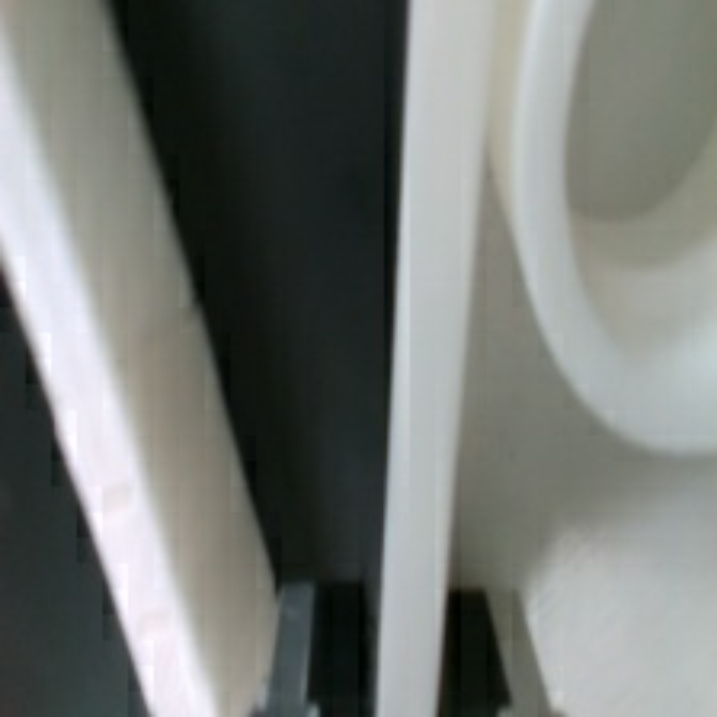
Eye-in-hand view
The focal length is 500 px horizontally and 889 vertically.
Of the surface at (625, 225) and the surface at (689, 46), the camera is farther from the surface at (625, 225).
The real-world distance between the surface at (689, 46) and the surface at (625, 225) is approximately 2.6 centimetres.
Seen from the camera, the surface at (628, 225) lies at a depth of 10.9 centimetres.
